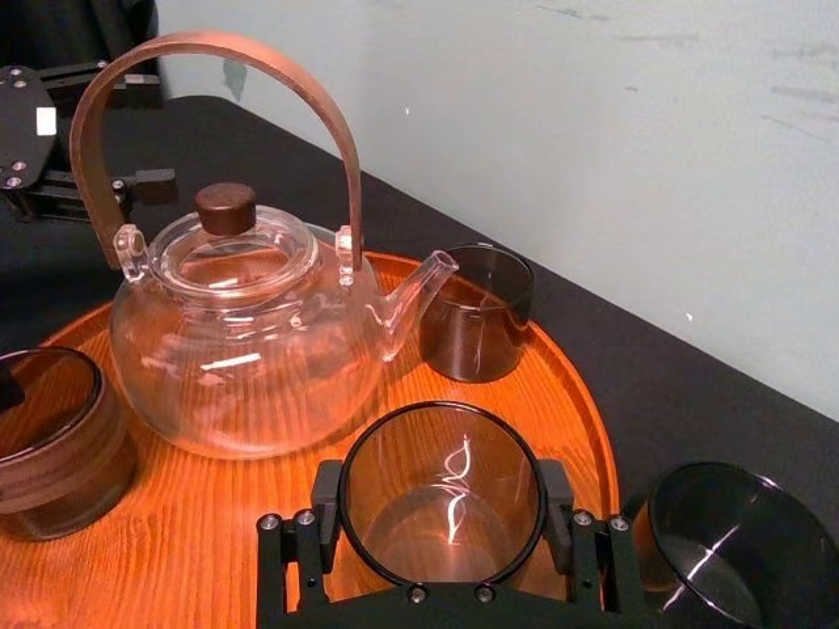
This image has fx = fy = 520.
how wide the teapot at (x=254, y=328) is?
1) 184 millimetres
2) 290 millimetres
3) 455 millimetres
1
